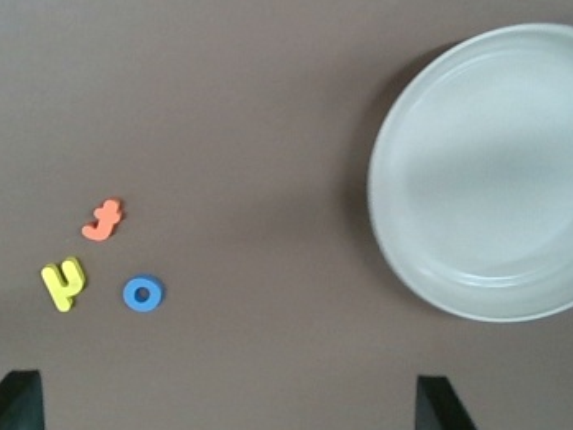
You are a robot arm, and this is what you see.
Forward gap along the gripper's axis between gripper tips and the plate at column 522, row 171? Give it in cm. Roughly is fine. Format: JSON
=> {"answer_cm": 26}
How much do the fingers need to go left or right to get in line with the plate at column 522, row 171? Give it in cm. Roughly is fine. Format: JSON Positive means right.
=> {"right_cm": 18}
